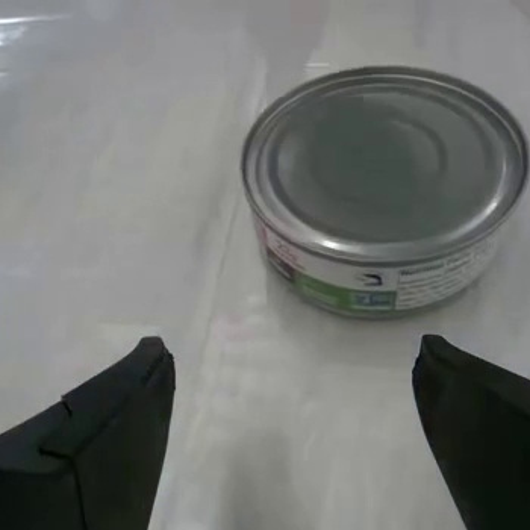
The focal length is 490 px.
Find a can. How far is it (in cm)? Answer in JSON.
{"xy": [385, 152], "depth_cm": 15.1}
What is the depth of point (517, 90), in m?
0.21
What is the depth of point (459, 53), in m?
0.23
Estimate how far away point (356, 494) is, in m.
0.13
